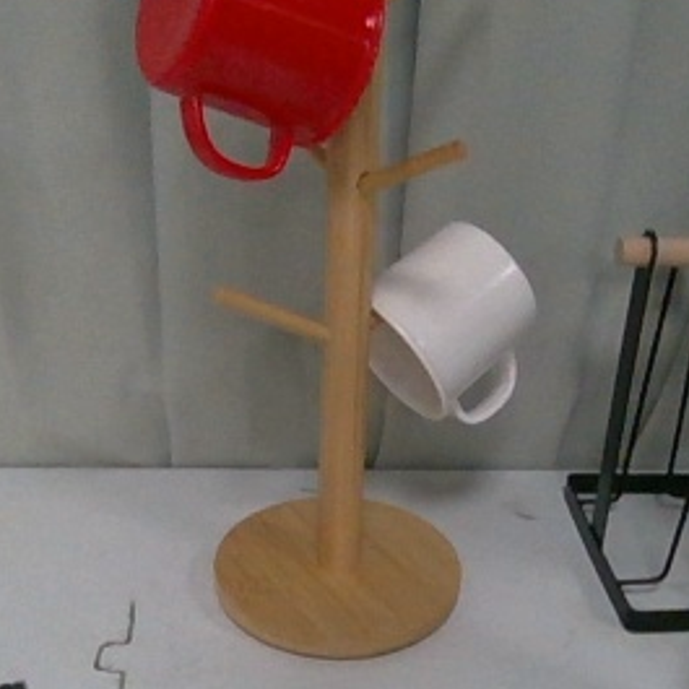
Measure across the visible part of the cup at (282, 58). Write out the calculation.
Real size ≈ 8.8 cm
Edges: (138, 11), (366, 86)
Apparent size = √((366 - 138)² + (86 - 11)²) = 240 px
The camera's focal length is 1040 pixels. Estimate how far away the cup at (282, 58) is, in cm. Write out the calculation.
Depth = focal length · real size / apparent size = 1040 · 8.8 / 240 = 38.1 cm
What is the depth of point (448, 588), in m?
0.519
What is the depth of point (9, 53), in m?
0.477
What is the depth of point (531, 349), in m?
0.576
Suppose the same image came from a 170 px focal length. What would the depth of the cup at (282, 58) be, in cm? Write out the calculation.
Depth = focal length · real size / apparent size = 170 · 8.8 / 240 = 6.2 cm
